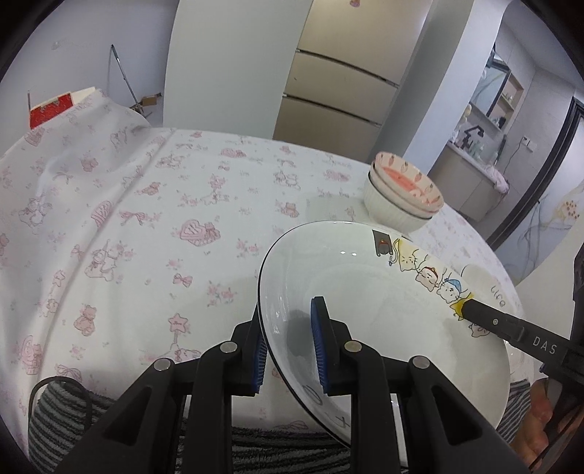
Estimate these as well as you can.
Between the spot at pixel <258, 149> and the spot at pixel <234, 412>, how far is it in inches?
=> 16.1 inches.
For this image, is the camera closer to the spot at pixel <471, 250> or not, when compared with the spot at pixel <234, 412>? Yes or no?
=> No.
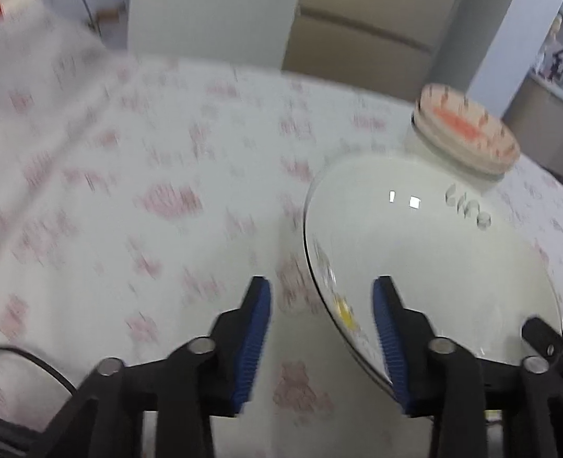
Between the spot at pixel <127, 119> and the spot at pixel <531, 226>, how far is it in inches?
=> 19.9 inches.
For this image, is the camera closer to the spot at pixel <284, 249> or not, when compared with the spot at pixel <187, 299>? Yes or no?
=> No.
